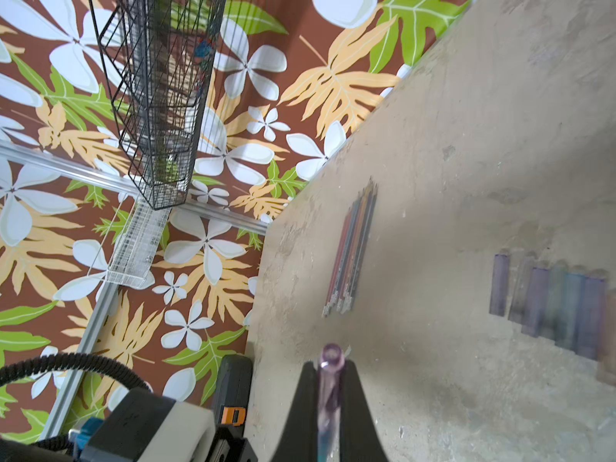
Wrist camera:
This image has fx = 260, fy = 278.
Checking: how far is pixel x=235, y=20 from my camera right now in cm? Answer: 41.2 centimeters
Checking: how far is pixel x=396, y=286 from my camera right now in cm? Answer: 31.4 centimeters
Checking: how far is pixel x=563, y=317 from my camera right now in cm? Answer: 16.0 centimeters
Checking: how far is pixel x=62, y=189 from my camera right now in cm? Answer: 81.9 centimeters
Checking: how far is pixel x=325, y=310 from my camera right now in cm? Answer: 44.7 centimeters
Checking: how far is pixel x=180, y=36 from my camera right now in cm? Answer: 44.2 centimeters
